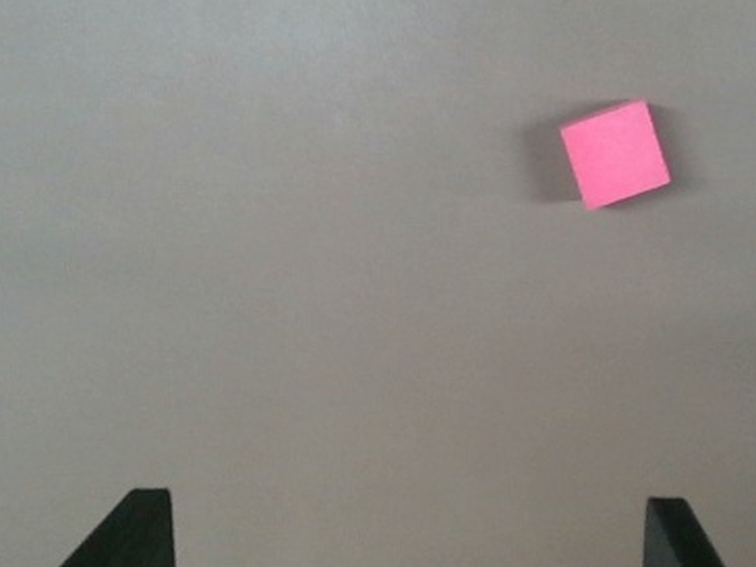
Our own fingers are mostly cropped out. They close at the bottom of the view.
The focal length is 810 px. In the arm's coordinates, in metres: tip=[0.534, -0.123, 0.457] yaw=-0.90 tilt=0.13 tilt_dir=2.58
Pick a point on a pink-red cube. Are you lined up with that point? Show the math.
Pink-red cube: at (612, 145)
Spot straight below the gripper: (519, 241)
Gap right in the image ≈ 0.066 m
Gap up in the image ≈ 0.072 m
Image right, in the arm's axes = (cos(yaw), sin(yaw)) = (cos(-0.90), sin(-0.90)) = (0.622, -0.783)
Image up, in the arm's axes = (-sin(yaw), cos(yaw)) = (0.783, 0.622)
Move = gap right × image right + gap up × image up = 0.066 × (0.622, -0.783) + 0.072 × (0.783, 0.622) = (0.097, -0.007) m
Target = tip + move = (0.534, -0.123) + (0.097, -0.007) = (0.631, -0.130) m
Distance to move = √(0.097² + (-0.007)²) = 0.097 m
Lined up (within 0.02 m)? 0.097 ≥ 0.02, so no
